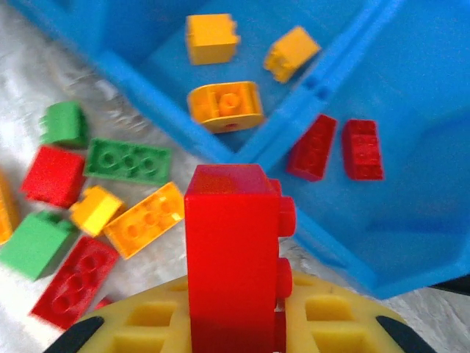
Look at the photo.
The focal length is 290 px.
width across the long green brick seen at 126,160: 0.033 metres
the long green brick seen at 126,160 length estimate: 0.067 metres
spatial distance the upright red brick seen at 231,243 to the blue bin seen at 330,92: 0.158 metres
direct distance the marbled table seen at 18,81–the long green brick seen at 126,160: 0.124 metres
